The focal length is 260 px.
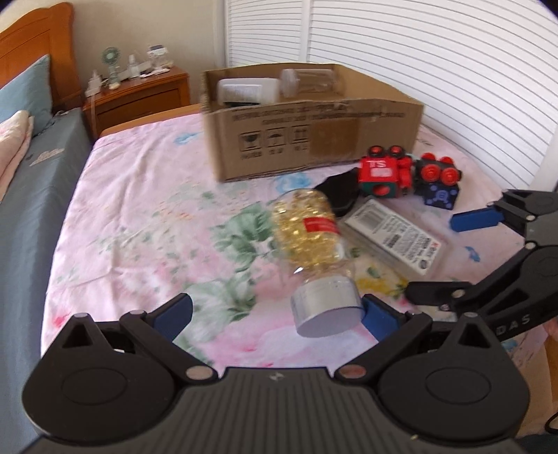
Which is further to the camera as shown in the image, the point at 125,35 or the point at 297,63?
the point at 125,35

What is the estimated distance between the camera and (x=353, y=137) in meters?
0.253

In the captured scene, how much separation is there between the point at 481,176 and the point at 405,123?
0.501ft

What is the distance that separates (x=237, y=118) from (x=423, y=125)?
50.1 centimetres

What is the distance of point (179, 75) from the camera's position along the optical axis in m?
0.892

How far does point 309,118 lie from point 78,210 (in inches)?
10.39

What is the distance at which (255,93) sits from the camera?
12.52 inches

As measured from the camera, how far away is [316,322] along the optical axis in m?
0.121

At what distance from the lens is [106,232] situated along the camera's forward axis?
0.205 m

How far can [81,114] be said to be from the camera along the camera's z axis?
30.06 inches

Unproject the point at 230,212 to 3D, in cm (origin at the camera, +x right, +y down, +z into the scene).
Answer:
(-4.0, -1.9, 22.4)

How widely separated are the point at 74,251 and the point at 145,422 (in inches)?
8.70

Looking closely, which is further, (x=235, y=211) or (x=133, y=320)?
(x=235, y=211)

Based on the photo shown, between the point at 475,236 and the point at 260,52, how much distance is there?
1.138m

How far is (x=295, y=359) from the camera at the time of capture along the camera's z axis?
141mm

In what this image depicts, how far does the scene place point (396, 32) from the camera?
0.420m

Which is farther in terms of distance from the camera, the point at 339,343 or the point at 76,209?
the point at 76,209

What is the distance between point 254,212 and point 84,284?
161 mm

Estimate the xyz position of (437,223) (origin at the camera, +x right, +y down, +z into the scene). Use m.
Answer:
(0.159, -0.011, 0.219)

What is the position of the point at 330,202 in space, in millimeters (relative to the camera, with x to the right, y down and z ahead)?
(46, -27, 214)

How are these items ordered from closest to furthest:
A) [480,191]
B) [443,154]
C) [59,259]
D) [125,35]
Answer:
[59,259], [480,191], [443,154], [125,35]

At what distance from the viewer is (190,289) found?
17.2 centimetres

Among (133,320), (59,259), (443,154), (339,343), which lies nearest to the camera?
(133,320)
